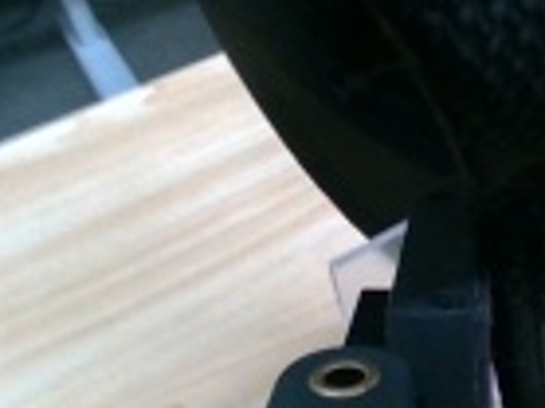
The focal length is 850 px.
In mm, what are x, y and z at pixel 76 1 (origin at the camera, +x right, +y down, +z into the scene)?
(-326, -352, 1604)

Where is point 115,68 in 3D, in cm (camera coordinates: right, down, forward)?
(-25.6, -23.3, 156.9)

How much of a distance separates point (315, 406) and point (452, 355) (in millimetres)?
14

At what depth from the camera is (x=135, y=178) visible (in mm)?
370

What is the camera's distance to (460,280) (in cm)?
7.9

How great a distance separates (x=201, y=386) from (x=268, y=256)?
56 millimetres

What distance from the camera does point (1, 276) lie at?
34.4 cm

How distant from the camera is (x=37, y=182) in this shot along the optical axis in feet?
1.251

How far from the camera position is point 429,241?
0.088 m

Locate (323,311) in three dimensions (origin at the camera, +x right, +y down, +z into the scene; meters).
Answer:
(0.018, 0.037, 0.297)

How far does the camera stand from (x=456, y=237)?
88 mm

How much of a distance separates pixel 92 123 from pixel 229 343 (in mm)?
149

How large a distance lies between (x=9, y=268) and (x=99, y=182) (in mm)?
50

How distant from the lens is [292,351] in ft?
0.946

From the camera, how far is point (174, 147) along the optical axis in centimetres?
38.1

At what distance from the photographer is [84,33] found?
1.616m
